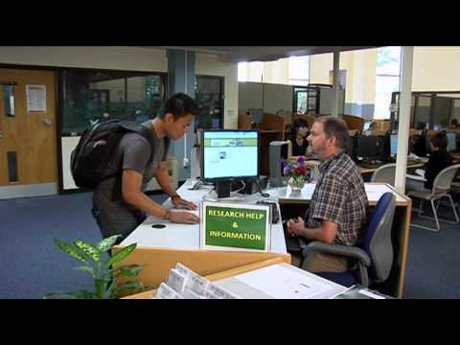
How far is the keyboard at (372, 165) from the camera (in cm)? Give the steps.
Endpoints: (358, 164), (384, 163)
Real size ≈ 32.1 cm
Size in the image = √((384 − 358)² + (164 − 163)²) = 26 px
Focal length ≈ 430 px
Depth = focal length × real size ÷ size in the image = 430 × 32.1 ÷ 26 = 530.9 cm
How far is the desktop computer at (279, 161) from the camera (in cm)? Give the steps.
Endpoints: (280, 140), (279, 186)
Real size ≈ 33.3 cm
Size in the image = √((280 − 279)² + (186 − 140)²) = 46 px
Depth = focal length × real size ÷ size in the image = 430 × 33.3 ÷ 46 = 311.3 cm
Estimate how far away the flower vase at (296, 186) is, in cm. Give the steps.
Endpoints: (297, 178), (297, 194)
Real size ≈ 11.1 cm
Size in the image = 194 − 178 = 16 px
Depth = focal length × real size ÷ size in the image = 430 × 11.1 ÷ 16 = 298.3 cm
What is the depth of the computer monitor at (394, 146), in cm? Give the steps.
Endpoints: (393, 133), (393, 155)
Real size ≈ 27.8 cm
Size in the image = 155 − 133 = 22 px
Depth = focal length × real size ÷ size in the image = 430 × 27.8 ÷ 22 = 543.4 cm
